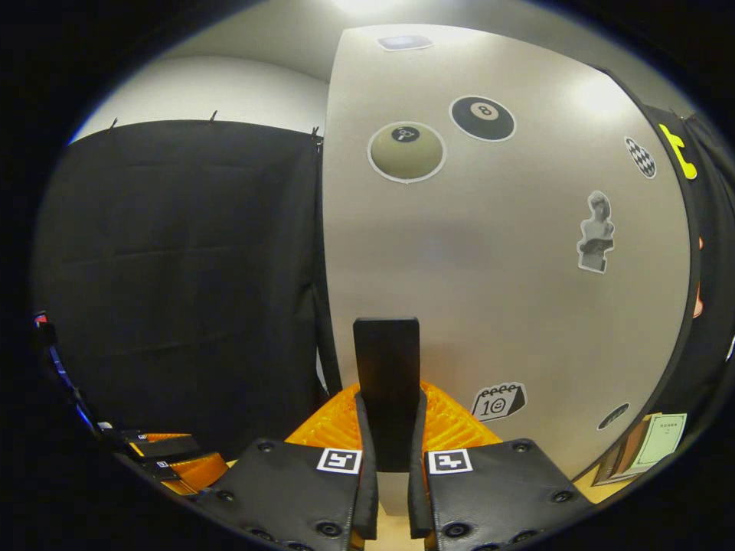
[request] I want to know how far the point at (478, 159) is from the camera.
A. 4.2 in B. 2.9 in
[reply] A.
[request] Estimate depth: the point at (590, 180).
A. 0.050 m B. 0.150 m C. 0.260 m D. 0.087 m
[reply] D.
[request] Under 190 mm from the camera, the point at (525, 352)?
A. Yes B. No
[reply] A.
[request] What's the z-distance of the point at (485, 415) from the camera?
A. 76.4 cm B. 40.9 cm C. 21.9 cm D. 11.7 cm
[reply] D.
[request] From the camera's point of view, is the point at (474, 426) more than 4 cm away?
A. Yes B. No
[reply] A.
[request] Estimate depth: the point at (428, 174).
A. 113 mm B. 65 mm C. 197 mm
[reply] A.
